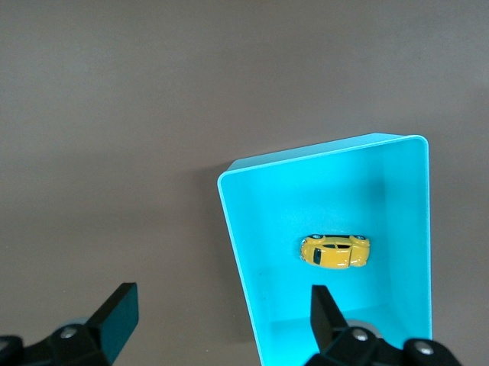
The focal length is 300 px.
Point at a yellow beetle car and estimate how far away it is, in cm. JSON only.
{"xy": [337, 252], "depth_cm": 44.2}
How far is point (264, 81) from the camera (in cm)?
40.3
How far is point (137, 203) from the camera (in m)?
0.457
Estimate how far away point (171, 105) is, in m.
0.414
